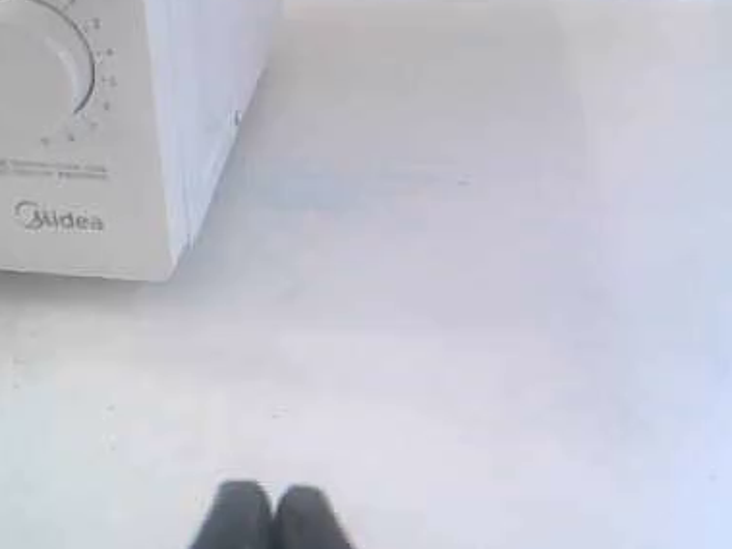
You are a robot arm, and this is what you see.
1. By what amount is the spot at (396, 260) deeper than the knob panel at (24, 62)? Answer in a sentence.
My estimate is 0.102m.
2. In terms of distance to the camera, which is greater: the spot at (682, 97) or the spot at (192, 397)? Answer in a sentence.
That would be the spot at (682, 97).
3. The spot at (211, 387): less than 0.61m from camera?
Yes.
4. What's the depth of the spot at (126, 6) in this frame? Answer in a sentence.
Its depth is about 0.325m.
5. Tell me which of the spot at (665, 325) and the spot at (327, 178) sits nearer to the lens. Answer in a sentence.
The spot at (665, 325) is nearer the lens.
